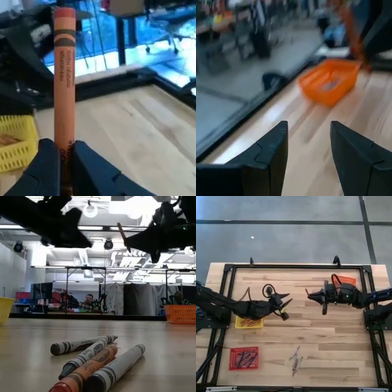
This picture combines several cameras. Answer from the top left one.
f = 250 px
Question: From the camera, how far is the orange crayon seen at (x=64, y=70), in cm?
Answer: 9.8

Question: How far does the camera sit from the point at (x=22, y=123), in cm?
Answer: 52.0

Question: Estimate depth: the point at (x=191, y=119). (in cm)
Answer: 51.9

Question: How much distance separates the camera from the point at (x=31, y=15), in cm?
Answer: 25.1

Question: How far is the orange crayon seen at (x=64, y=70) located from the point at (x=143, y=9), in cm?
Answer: 230.0

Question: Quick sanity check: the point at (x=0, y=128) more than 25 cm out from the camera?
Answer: yes

